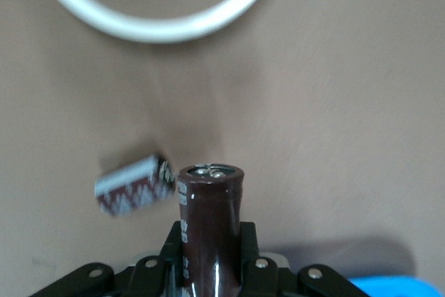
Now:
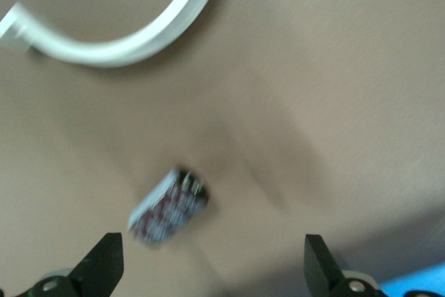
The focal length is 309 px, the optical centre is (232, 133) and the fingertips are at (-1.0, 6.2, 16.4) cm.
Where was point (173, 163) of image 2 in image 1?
[151, 147]
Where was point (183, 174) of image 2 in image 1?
[160, 163]
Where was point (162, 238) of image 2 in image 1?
[125, 212]
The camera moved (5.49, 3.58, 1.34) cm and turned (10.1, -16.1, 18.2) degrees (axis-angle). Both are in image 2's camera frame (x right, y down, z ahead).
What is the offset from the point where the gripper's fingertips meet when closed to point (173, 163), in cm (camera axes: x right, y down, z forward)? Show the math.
Same point in image 1: (151, 147)
Lens distortion: small
Without the rotation = (151, 147) rotated by (-10.1, 16.1, -18.2) degrees = (254, 212)
Shift in x = 254 - 173 = 81 px
Pixels from centre = 254 - 232 = 22 px
Depth = (focal length * move right - pixels from centre * move ahead) / shift = (309 * 5.49 - 22 * 1.34) / 81 = (1696.41 - 29.48) / 81 = 1666.93 / 81 = 20.6 cm
Right of the camera = (x - centre x) * depth / focal length = (173 - 232) * 20.6 / 309 = -3.9 cm
Down from the camera = (y - centre y) * depth / focal length = (163 - 133) * 20.6 / 309 = 2.0 cm
Offset = (right, down, depth) - fingertips = (-3.9, 2.0, 20.6) - (-1.0, 6.2, 16.4) = (-2.9, -4.2, 4.2) cm
Would the fingertips close on that exact spot? no
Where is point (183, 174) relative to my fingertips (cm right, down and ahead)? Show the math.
Same point in image 1: (160, 163)
Lens distortion: small
Without the rotation = (160, 163) rotated by (-10.1, 16.1, -18.2) degrees = (268, 226)
Shift in x = 268 - 183 = 85 px
Pixels from centre = 268 - 232 = 36 px
Depth = (focal length * move right - pixels from centre * move ahead) / shift = (309 * 5.49 - 36 * 1.34) / 85 = (1696.41 - 48.24) / 85 = 1648.17 / 85 = 19.4 cm
Right of the camera = (x - centre x) * depth / focal length = (183 - 232) * 19.4 / 309 = -3.1 cm
Down from the camera = (y - centre y) * depth / focal length = (174 - 133) * 19.4 / 309 = 2.6 cm
Offset = (right, down, depth) - fingertips = (-3.1, 2.6, 19.4) - (-1.0, 6.2, 16.4) = (-2.1, -3.6, 3.0) cm
Would the fingertips close on that exact spot? no
